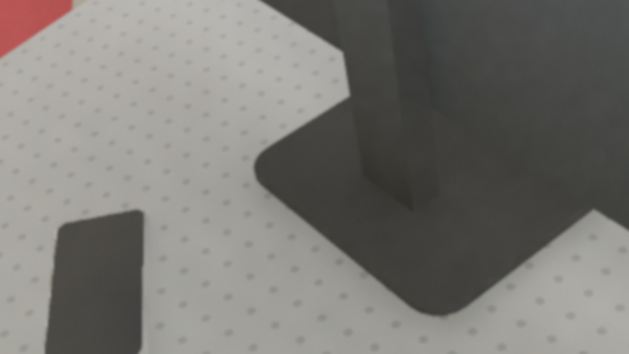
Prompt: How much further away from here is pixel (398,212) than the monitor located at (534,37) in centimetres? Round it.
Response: 17 centimeters

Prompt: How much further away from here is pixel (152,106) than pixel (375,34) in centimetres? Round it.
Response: 24 centimeters

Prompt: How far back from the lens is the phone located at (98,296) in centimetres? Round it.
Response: 69 centimeters

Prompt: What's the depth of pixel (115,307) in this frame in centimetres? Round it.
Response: 68 centimeters

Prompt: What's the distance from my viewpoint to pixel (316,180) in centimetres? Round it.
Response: 74 centimeters

